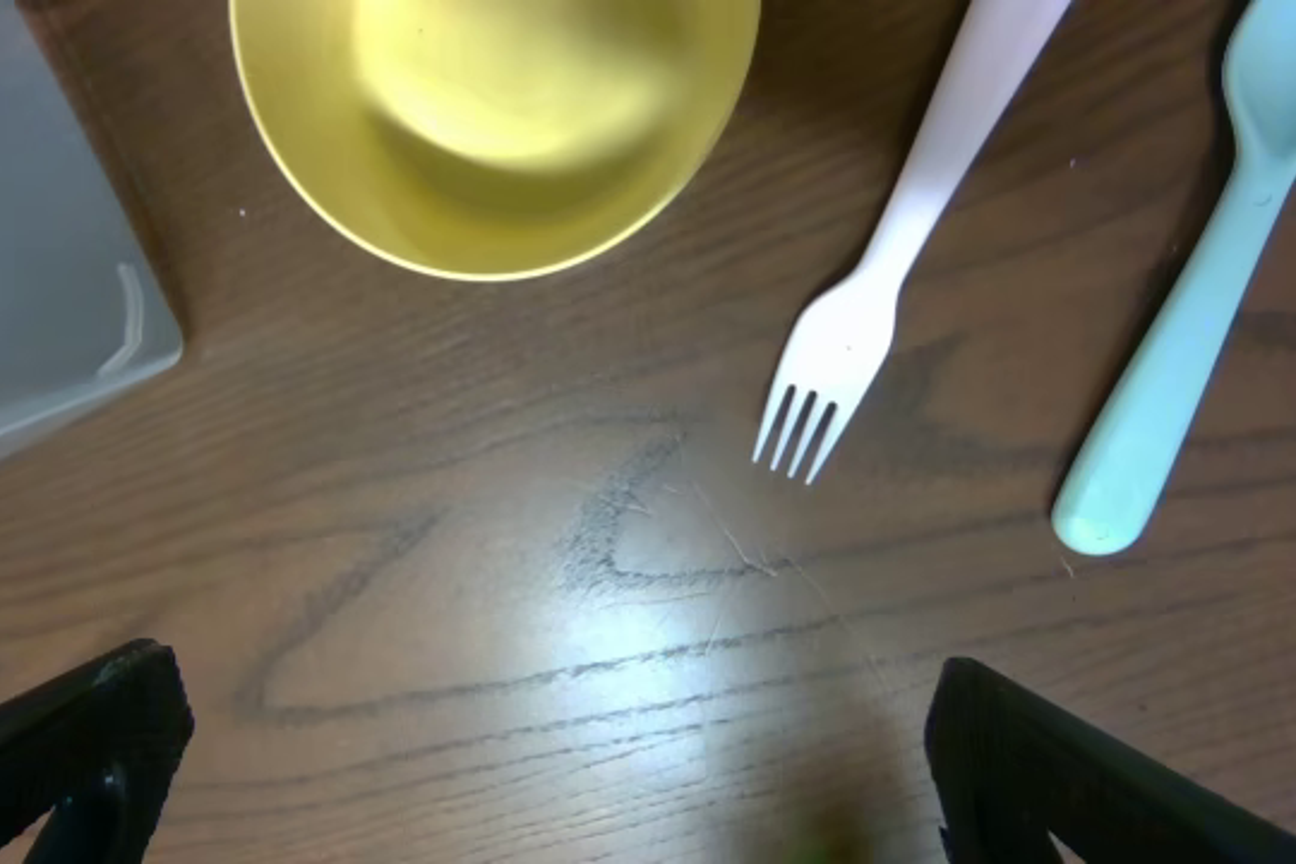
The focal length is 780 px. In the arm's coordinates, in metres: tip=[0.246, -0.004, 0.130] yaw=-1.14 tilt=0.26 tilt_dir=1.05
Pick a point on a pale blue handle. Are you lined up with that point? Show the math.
Pale blue handle: pixel (1124, 459)
Going straight down, the gripper lands at: (621, 445)
Error right in the picture ≈ 0.134 m
Error up in the picture ≈ 0.004 m
Picture right, in the arm's axes = (cos(yaw), sin(yaw)) = (cos(-1.14), sin(-1.14)) = (0.418, -0.909)
Picture up, in the arm's axes = (-sin(yaw), cos(yaw)) = (0.909, 0.418)
Move = error right · picture right + error up · picture up = 0.134 · (0.418, -0.909) + 0.004 · (0.909, 0.418) = (0.060, -0.120) m
New position = tip + move = (0.246, -0.004) + (0.060, -0.120) = (0.306, -0.124) m
Distance to move = √(0.060² + (-0.120)²) = 0.134 m
Lined up (within 0.02 m)? 0.134 ≥ 0.02, so no
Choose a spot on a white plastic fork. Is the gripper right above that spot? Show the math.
White plastic fork: pixel (843, 332)
Going straight down, the gripper lands at: (621, 445)
Error right in the picture ≈ 0.060 m
Error up in the picture ≈ 0.036 m
Picture right, in the arm's axes = (cos(yaw), sin(yaw)) = (cos(-1.14), sin(-1.14)) = (0.418, -0.909)
Picture up, in the arm's axes = (-sin(yaw), cos(yaw)) = (0.909, 0.418)
Move = error right · picture right + error up · picture up = 0.060 · (0.418, -0.909) + 0.036 · (0.909, 0.418) = (0.058, -0.039) m
New position = tip + move = (0.246, -0.004) + (0.058, -0.039) = (0.304, -0.043) m
Distance to move = √(0.058² + (-0.039)²) = 0.070 m
Lined up (within 0.02 m)? 0.070 ≥ 0.02, so no
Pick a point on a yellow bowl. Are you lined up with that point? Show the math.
Yellow bowl: pixel (490, 130)
Going straight down, the gripper lands at: (621, 445)
Error right in the picture ≈ -0.038 m
Error up in the picture ≈ 0.090 m
Picture right, in the arm's axes = (cos(yaw), sin(yaw)) = (cos(-1.14), sin(-1.14)) = (0.418, -0.909)
Picture up, in the arm's axes = (-sin(yaw), cos(yaw)) = (0.909, 0.418)
Move = error right · picture right + error up · picture up = -0.038 · (0.418, -0.909) + 0.090 · (0.909, 0.418) = (0.066, 0.072) m
New position = tip + move = (0.246, -0.004) + (0.066, 0.072) = (0.312, 0.068) m
Distance to move = √(0.066² + 0.072²) = 0.098 m
Lined up (within 0.02 m)? 0.098 ≥ 0.02, so no
